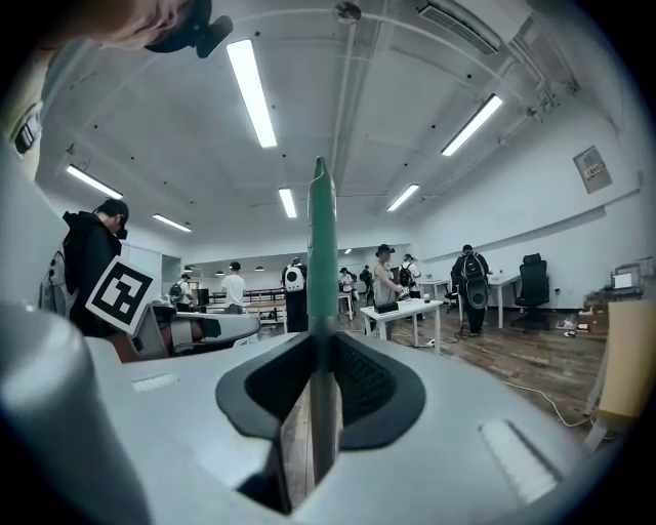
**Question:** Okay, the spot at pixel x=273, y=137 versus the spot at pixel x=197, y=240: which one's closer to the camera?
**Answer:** spot at pixel x=273, y=137

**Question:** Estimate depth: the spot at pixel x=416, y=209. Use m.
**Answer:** 4.46

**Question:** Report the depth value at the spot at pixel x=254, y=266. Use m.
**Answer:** 5.03

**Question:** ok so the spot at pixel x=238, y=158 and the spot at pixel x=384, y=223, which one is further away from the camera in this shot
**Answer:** spot at pixel x=384, y=223

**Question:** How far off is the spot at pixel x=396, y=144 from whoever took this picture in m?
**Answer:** 2.34

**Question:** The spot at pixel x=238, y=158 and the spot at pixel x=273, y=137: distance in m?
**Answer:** 1.56

